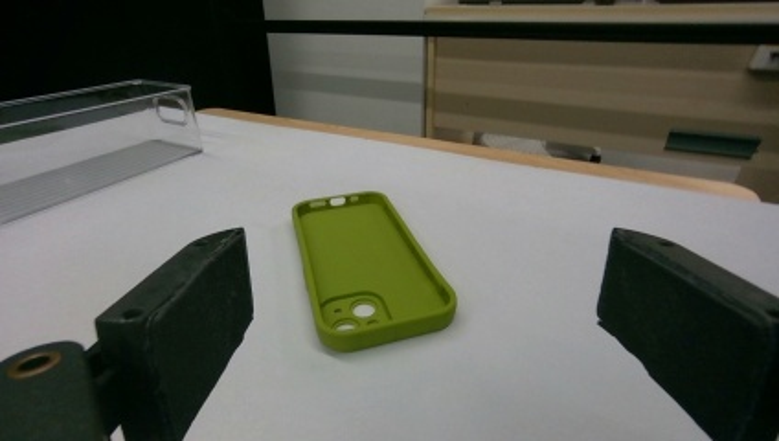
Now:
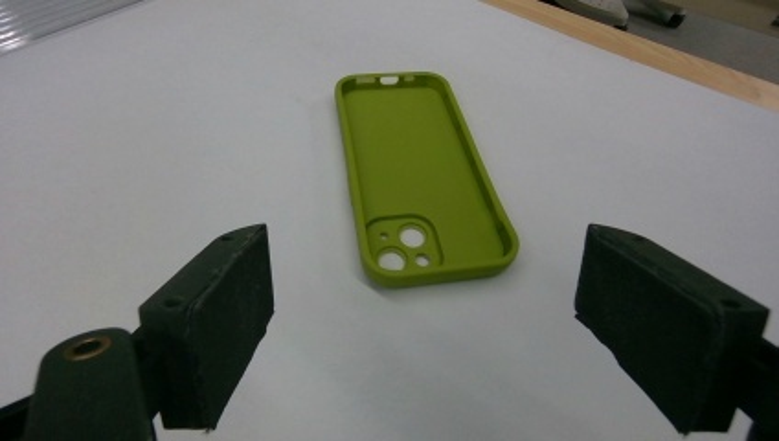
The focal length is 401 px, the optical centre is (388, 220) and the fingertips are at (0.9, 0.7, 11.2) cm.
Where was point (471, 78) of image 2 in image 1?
[409, 195]
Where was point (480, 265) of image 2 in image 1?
[424, 316]
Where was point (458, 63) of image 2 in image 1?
[396, 186]
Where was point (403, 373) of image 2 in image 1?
[362, 422]
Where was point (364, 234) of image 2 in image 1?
[319, 310]
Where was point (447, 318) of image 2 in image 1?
[401, 368]
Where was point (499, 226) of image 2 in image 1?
[439, 289]
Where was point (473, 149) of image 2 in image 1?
[412, 240]
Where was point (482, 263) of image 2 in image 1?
[426, 314]
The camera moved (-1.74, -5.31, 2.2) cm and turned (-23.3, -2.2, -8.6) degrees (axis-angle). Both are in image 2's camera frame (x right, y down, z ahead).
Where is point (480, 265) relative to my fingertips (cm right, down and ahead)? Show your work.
Match in image 1: (424, 316)
Lens distortion: small
Without the rotation = (424, 316) rotated by (23.3, 2.2, 8.6) degrees = (437, 157)
Disparity in y = 157 - 265 = -108 px
Pixels from centre = 157 - 220 = -63 px
Depth = (focal length · move down - pixels from centre · move ahead) / disparity = (401 · (-5.31) - (-63) · 2.2) / (-108) = (-2129.31 - (-138.6)) / (-108) = -1990.71 / (-108) = 18.4 cm
Right of the camera = (x - centre x) · depth / focal length = (480 - 388) · 18.4 / 401 = 4.2 cm
Down from the camera = (y - centre y) · depth / focal length = (265 - 220) · 18.4 / 401 = 2.1 cm
From the fingertips = (right, down, depth) - fingertips = (4.2, 2.1, 18.4) - (0.9, 0.7, 11.2) = (3.3, 1.4, 7.2) cm
Would closing now pinch that exact spot? no
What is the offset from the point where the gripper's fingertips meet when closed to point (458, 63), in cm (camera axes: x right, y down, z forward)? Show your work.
Match in image 1: (396, 186)
Lens distortion: small
Without the rotation = (396, 186) rotated by (23.3, 2.2, 8.6) degrees = (433, 9)
Disparity in y = 9 - 63 = -54 px
Pixels from centre = 9 - 220 = -211 px
Depth = (focal length · move down - pixels from centre · move ahead) / disparity = (401 · (-5.31) - (-211) · 2.2) / (-54) = (-2129.31 - (-464.2)) / (-54) = -1665.11 / (-54) = 30.8 cm
Right of the camera = (x - centre x) · depth / focal length = (458 - 388) · 30.8 / 401 = 5.4 cm
Down from the camera = (y - centre y) · depth / focal length = (63 - 220) · 30.8 / 401 = -12.1 cm
From the fingertips = (right, down, depth) - fingertips = (5.4, -12.1, 30.8) - (0.9, 0.7, 11.2) = (4.5, -12.8, 19.6) cm
Would closing now pinch that exact spot? no
